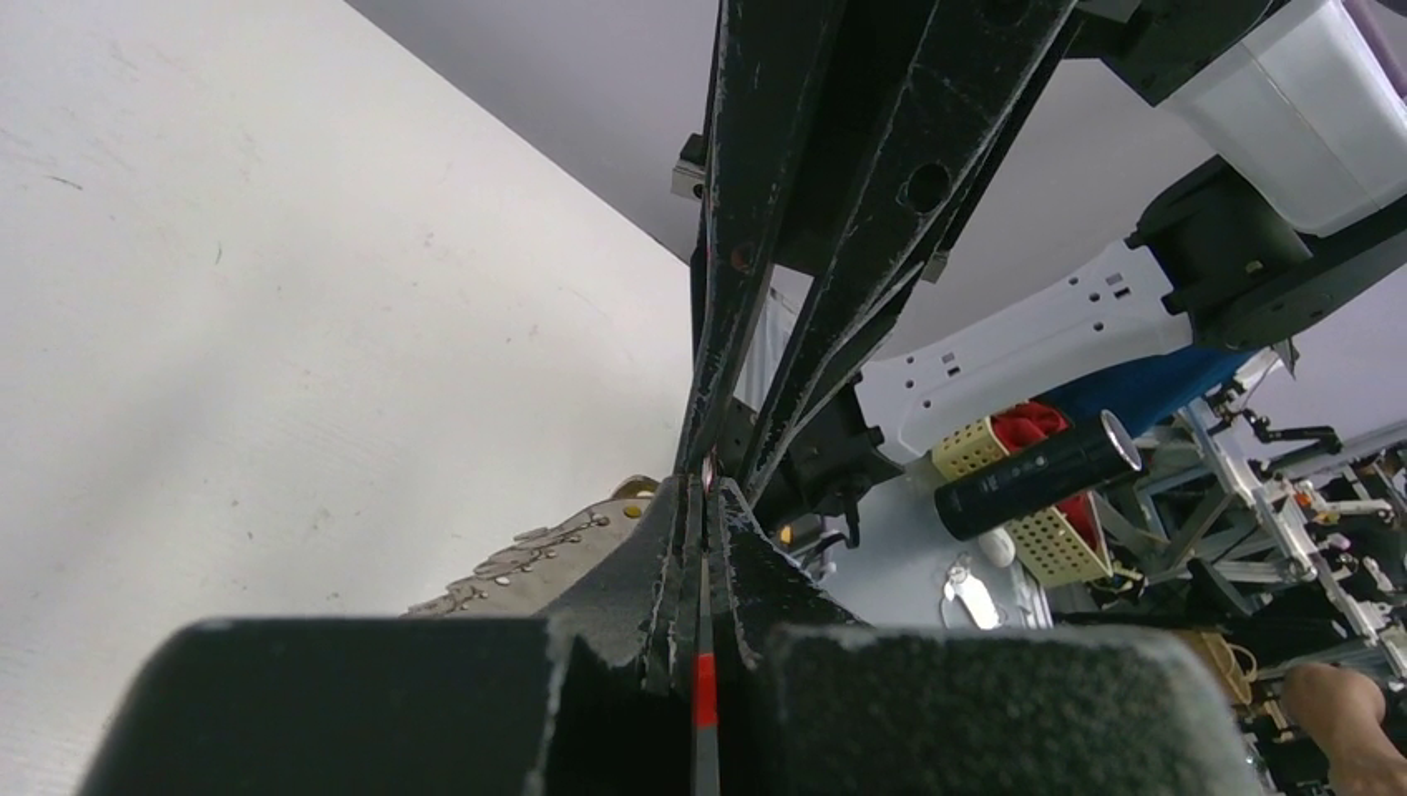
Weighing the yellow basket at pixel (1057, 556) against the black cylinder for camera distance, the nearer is the black cylinder.
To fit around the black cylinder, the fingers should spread 0.066 m.
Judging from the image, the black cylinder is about 0.214 m long.
